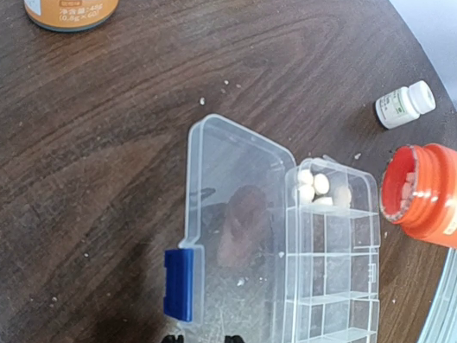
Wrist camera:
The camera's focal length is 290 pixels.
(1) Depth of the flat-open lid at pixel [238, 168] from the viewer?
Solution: Looks like 13.8 centimeters.
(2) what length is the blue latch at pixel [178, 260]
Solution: 2.3 centimeters.
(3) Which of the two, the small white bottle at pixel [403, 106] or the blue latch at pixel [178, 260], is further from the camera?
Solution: The small white bottle lies farther out.
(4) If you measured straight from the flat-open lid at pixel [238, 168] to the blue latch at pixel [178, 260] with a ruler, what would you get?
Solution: About 6.2 centimeters, straight-line.
